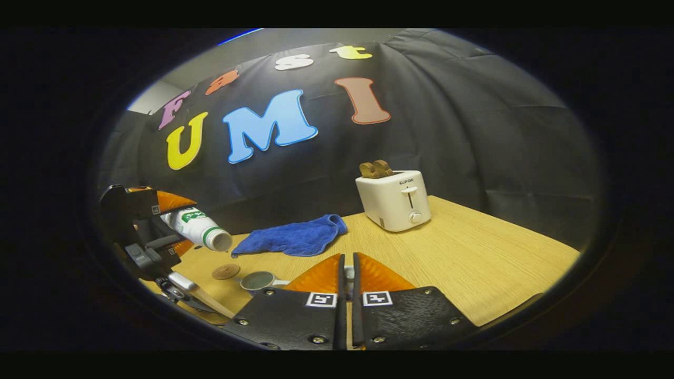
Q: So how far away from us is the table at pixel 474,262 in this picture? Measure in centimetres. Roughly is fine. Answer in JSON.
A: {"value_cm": 18}
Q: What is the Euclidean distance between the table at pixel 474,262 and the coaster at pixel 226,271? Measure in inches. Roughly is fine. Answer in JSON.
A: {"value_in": 22}
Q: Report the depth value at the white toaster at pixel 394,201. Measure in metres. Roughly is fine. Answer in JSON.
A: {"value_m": 0.34}
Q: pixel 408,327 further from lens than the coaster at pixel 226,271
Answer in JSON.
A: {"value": false}
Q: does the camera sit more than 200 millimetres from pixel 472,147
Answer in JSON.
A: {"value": true}
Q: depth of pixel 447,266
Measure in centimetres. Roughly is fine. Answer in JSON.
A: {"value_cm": 20}
